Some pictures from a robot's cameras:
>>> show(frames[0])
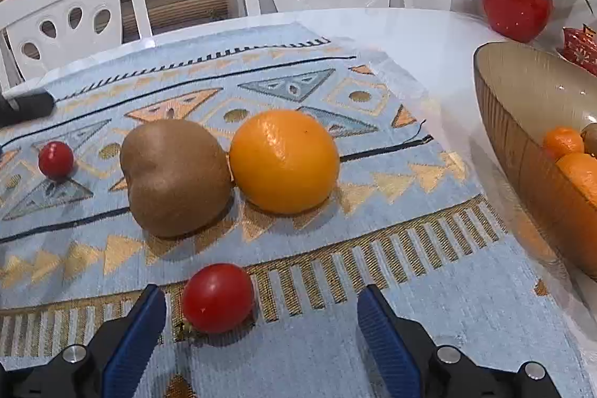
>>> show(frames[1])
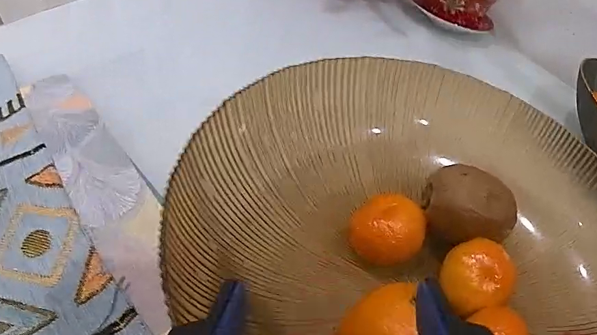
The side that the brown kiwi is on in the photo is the right.
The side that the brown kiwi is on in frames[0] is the left.
